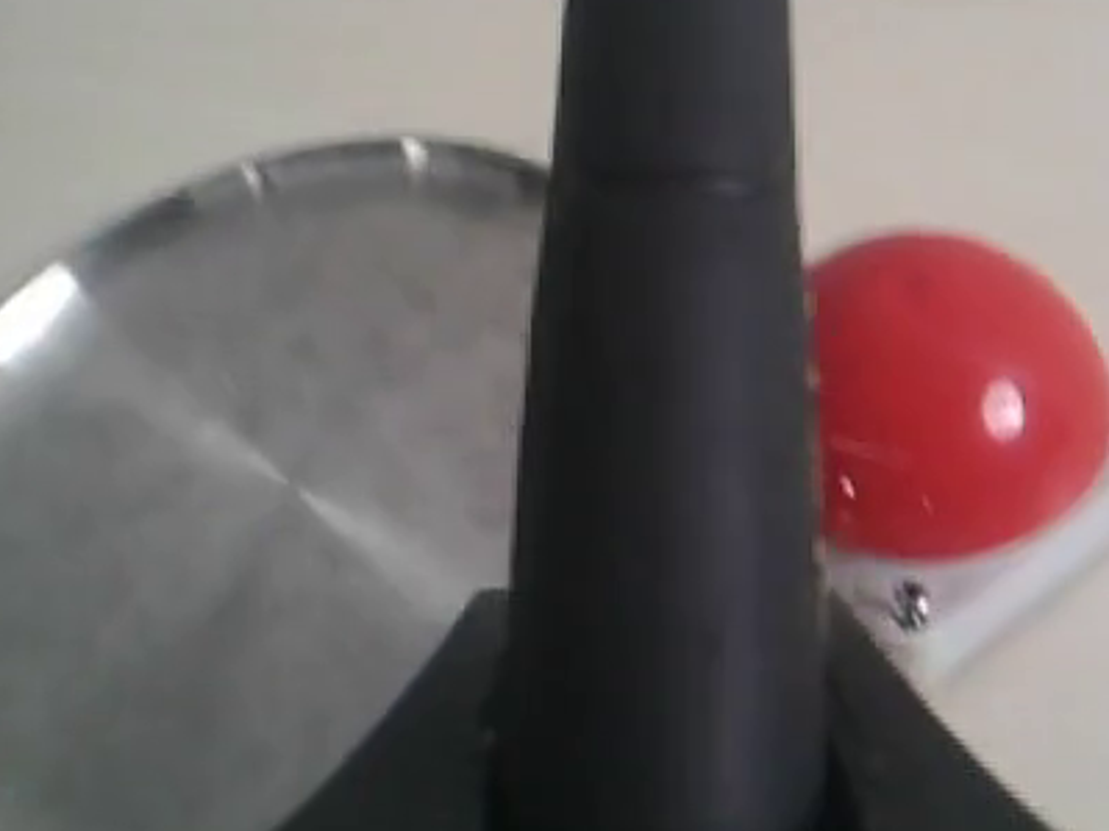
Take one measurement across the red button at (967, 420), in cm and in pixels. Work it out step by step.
Physical size ~ 7.5 cm
Opposite edges: (957, 237), (975, 550)
Apparent size = sqrt((975 - 957)**2 + (550 - 237)**2) = 314 px
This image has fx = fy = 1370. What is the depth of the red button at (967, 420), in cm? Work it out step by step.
Distance = focal length * physical size / apparent size = 1370 * 7.5 / 314 = 32.7 cm
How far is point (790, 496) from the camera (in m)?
0.088
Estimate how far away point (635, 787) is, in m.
0.077
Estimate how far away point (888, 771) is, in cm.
8.1
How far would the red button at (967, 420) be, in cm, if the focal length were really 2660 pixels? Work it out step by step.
Distance = focal length * physical size / apparent size = 2660 * 7.5 / 314 = 63.5 cm
